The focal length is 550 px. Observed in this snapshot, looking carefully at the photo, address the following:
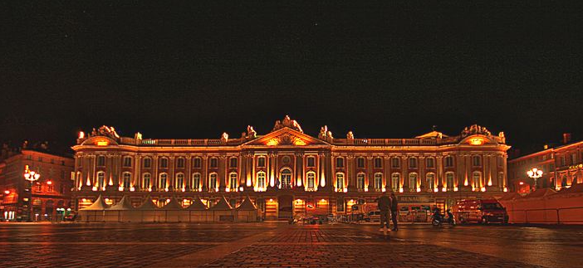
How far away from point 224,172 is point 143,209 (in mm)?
27038

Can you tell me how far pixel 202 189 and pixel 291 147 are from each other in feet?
46.0

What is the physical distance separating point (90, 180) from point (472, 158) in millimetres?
52425

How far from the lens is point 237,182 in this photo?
77.1 meters

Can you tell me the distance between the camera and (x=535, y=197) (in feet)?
111

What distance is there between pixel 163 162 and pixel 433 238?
221ft

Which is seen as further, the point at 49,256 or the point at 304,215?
the point at 304,215

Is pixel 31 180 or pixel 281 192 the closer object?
pixel 31 180

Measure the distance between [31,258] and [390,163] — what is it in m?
70.6

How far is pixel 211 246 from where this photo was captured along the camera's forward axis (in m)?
11.8

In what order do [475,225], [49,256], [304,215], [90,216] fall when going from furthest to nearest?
[304,215] > [90,216] > [475,225] > [49,256]

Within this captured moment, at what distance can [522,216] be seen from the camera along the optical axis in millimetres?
35810

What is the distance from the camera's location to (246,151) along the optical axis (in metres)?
76.1

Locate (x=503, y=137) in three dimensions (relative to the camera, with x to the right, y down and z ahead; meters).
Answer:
(29.80, 0.47, 76.89)

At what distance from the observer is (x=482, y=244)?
1210 centimetres

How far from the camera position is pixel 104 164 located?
76.3 metres

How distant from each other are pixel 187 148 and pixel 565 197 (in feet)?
185

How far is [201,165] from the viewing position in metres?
78.4

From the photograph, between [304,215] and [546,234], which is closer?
[546,234]

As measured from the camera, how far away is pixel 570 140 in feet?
233

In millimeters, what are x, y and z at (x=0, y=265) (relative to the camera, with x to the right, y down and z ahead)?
(-4048, 1837, 7720)

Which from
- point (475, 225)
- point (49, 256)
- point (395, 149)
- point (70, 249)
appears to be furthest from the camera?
point (395, 149)

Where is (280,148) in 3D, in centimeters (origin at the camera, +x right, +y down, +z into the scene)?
(-153, 193, 7527)
